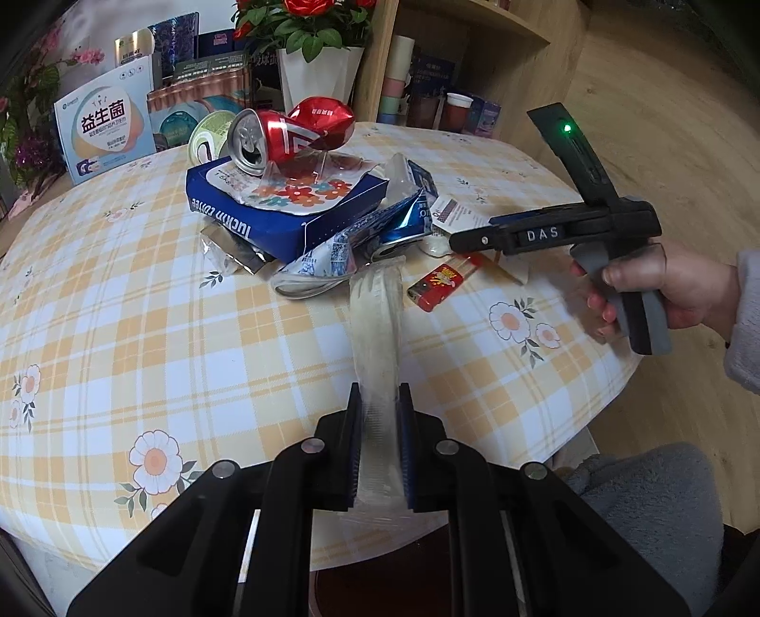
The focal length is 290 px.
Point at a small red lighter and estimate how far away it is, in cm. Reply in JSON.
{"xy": [435, 290], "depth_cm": 21.5}
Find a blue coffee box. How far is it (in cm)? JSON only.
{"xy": [266, 223], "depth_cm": 17.2}
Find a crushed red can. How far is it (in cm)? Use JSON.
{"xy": [285, 135], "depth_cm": 16.5}
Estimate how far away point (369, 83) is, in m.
0.44
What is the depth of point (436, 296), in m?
0.21
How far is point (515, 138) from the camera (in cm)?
62.9
